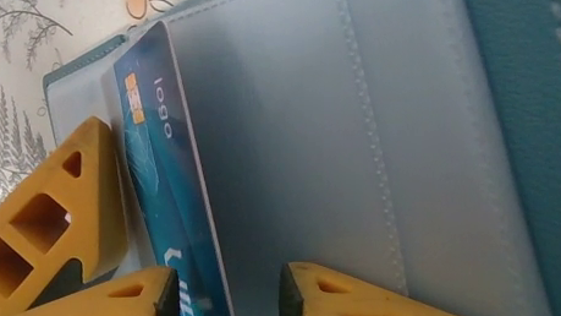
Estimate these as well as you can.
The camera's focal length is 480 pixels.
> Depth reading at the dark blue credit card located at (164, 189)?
9.8 cm.
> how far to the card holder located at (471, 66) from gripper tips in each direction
3.2 cm to the right / 4.9 cm up / 0.8 cm back.
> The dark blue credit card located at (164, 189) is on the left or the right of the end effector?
Left.
